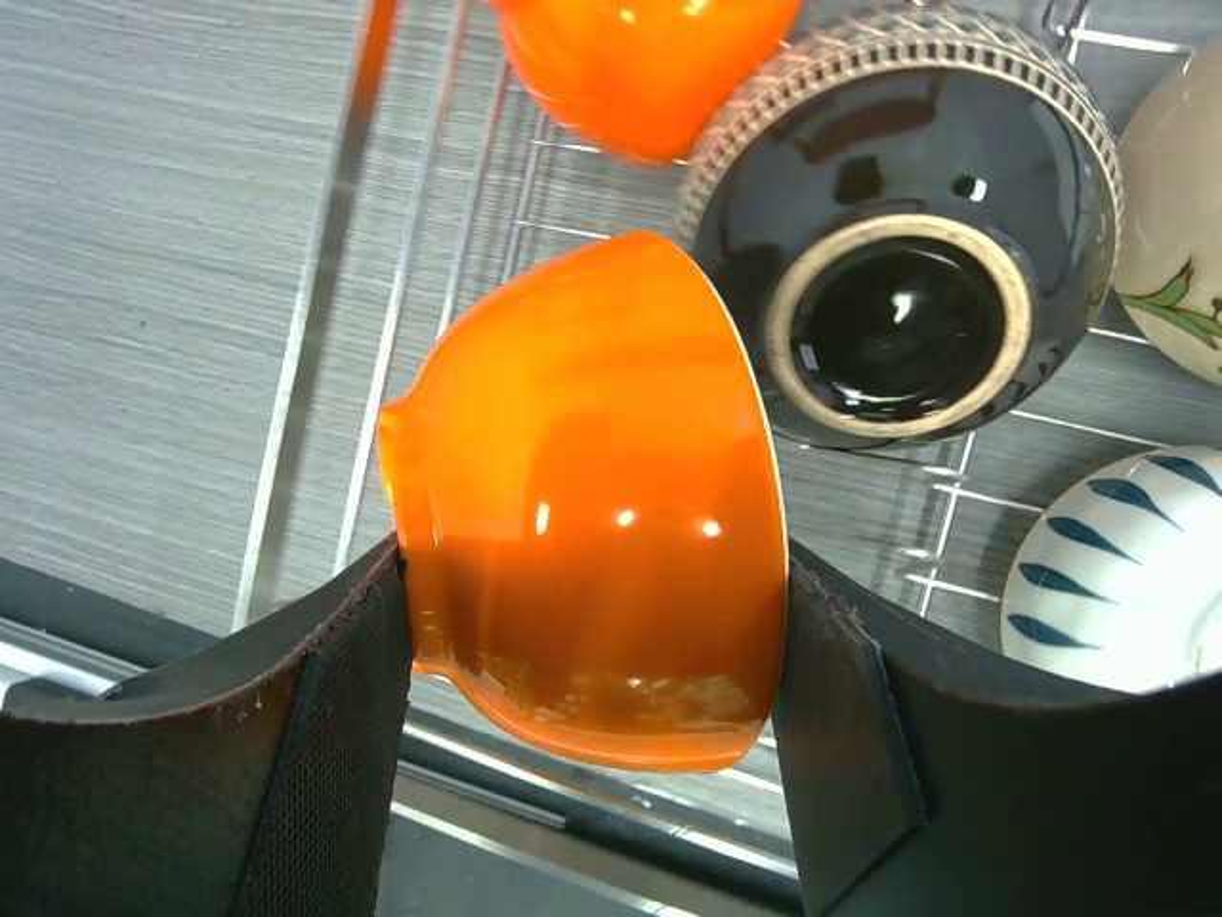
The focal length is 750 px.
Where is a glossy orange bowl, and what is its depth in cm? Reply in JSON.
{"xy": [583, 488], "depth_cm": 11.7}
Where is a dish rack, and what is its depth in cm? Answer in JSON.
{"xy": [927, 524], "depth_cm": 27.3}
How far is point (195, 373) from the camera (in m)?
0.336
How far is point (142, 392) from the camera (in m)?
0.342
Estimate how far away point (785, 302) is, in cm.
16.2
